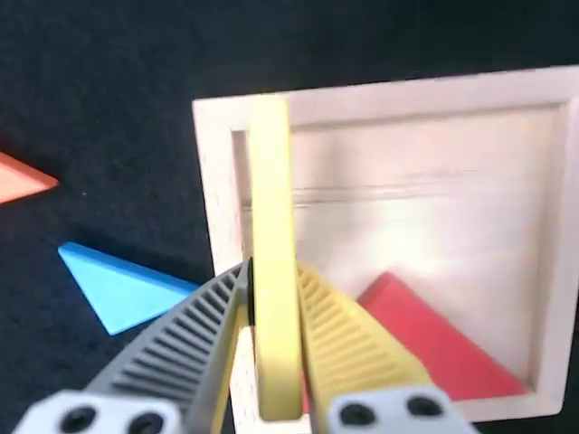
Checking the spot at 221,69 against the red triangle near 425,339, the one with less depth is the spot at 221,69.
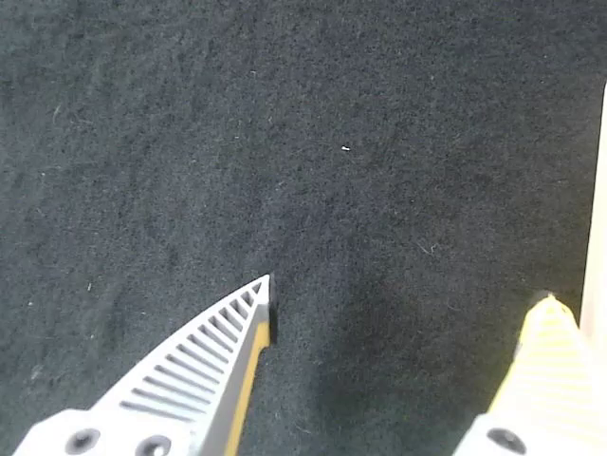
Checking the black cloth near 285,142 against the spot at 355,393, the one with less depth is the spot at 355,393.
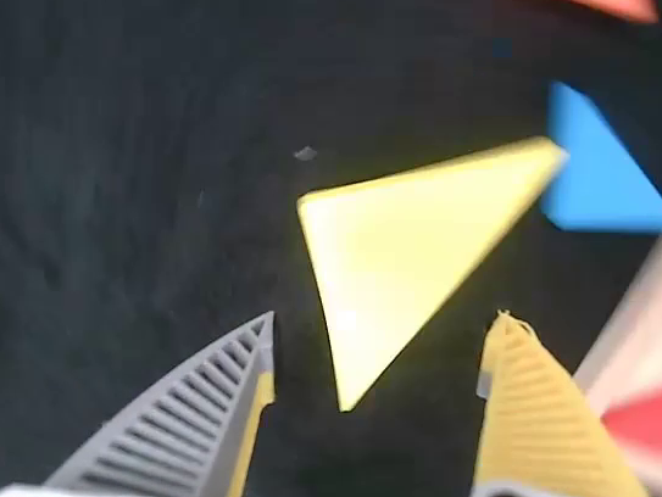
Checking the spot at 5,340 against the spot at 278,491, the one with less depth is the spot at 5,340.
